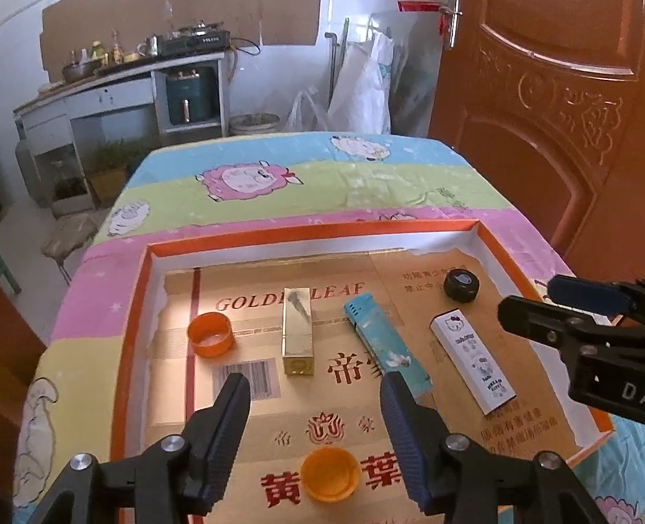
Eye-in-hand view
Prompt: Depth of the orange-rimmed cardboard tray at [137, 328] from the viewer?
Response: Approximately 19 cm.

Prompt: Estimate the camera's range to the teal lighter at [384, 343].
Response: Approximately 20 cm.

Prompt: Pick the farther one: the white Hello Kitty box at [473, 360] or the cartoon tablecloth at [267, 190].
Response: The cartoon tablecloth.

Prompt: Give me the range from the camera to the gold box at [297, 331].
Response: Approximately 19 cm.

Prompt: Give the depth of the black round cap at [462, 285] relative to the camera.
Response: Approximately 24 cm.

